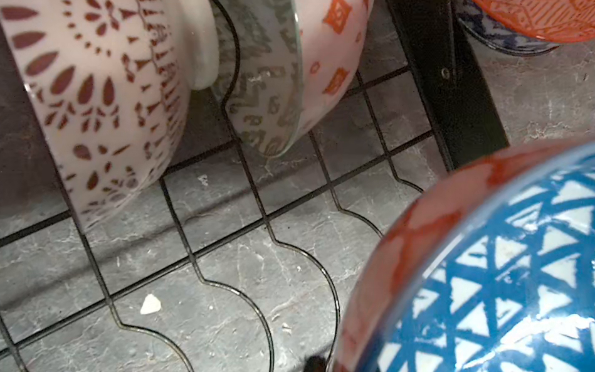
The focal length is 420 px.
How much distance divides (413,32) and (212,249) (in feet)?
0.460

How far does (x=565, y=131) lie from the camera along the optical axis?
27.9 cm

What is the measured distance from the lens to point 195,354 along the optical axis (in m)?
0.220

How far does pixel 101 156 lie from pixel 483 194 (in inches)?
3.73

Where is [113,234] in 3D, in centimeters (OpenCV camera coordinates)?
(-8.4, 2.0, 21.0)

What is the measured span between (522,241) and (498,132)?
0.078 m

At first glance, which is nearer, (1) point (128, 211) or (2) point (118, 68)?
(2) point (118, 68)

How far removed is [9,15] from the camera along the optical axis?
0.306 feet

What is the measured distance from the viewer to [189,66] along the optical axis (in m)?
0.141

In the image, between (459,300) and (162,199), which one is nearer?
(459,300)

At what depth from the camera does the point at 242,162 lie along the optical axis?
22.3 cm

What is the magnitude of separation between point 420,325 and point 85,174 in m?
0.100

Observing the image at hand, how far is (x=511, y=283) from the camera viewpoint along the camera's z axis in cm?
12.8

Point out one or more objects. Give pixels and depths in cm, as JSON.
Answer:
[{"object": "maroon-patterned bowl", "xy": [80, 23], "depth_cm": 10.2}]

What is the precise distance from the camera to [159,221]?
0.215m

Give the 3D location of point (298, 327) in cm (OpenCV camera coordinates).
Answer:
(0.2, 6.8, 23.2)

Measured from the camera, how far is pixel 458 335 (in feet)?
0.428
